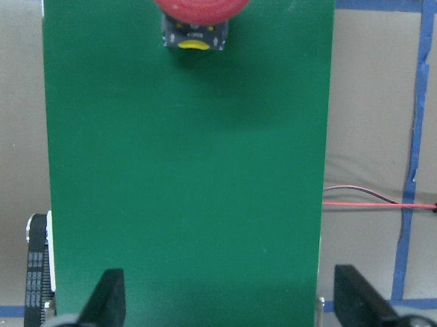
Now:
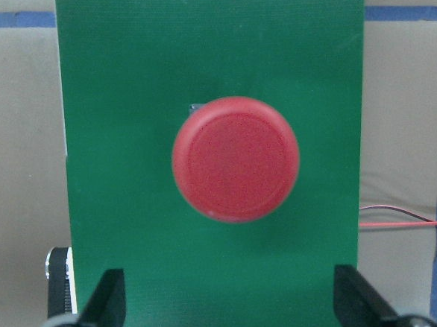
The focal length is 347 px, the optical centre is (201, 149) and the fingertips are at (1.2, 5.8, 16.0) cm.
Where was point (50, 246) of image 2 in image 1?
[31, 213]
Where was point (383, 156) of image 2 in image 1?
[353, 139]
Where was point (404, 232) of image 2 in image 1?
[371, 213]
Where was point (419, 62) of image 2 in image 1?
[392, 51]
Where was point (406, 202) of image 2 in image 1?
[373, 184]
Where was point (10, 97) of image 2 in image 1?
out of view
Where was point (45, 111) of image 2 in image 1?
[30, 82]
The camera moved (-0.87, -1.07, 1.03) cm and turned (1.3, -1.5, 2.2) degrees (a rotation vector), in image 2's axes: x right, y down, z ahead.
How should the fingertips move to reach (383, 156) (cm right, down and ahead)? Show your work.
Same point in image 1: (353, 139)
Lens distortion: small
With the camera's turn undone = (353, 139) rotated by (-1.3, 1.5, -2.2) degrees = (364, 141)
Disparity in x = 364 − 383 = -19 px
Pixels from centre = 364 − 201 = 163 px
Depth = (focal length × move right − pixels from centre × move ahead) ÷ disparity = (347 × (-0.87) − 163 × 1.03) ÷ (-19) = (-301.89 − 167.89) ÷ (-19) = -469.78 ÷ (-19) = 24.7 cm
Right of the camera = (x − centre x) × depth ÷ focal length = (383 − 201) × 24.7 ÷ 347 = 13.0 cm
Down from the camera = (y − centre y) × depth ÷ focal length = (156 − 149) × 24.7 ÷ 347 = 0.5 cm
From the fingertips = (right, down, depth) − fingertips = (13.0, 0.5, 24.7) − (1.2, 5.8, 16.0) = (11.8, -5.3, 8.7) cm
Between the fingers? no
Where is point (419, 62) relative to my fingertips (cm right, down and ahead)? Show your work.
Same point in image 1: (392, 51)
Lens distortion: small
With the camera's turn undone = (392, 51) rotated by (-1.3, 1.5, -2.2) degrees = (399, 51)
Disparity in x = 399 − 419 = -20 px
Pixels from centre = 399 − 201 = 198 px
Depth = (focal length × move right − pixels from centre × move ahead) ÷ disparity = (347 × (-0.87) − 198 × 1.03) ÷ (-20) = (-301.89 − 203.94) ÷ (-20) = -505.83 ÷ (-20) = 25.3 cm
Right of the camera = (x − centre x) × depth ÷ focal length = (419 − 201) × 25.3 ÷ 347 = 15.9 cm
Down from the camera = (y − centre y) × depth ÷ focal length = (62 − 149) × 25.3 ÷ 347 = -6.3 cm
From the fingertips = (right, down, depth) − fingertips = (15.9, -6.3, 25.3) − (1.2, 5.8, 16.0) = (14.7, -12.1, 9.3) cm
Between the fingers? no
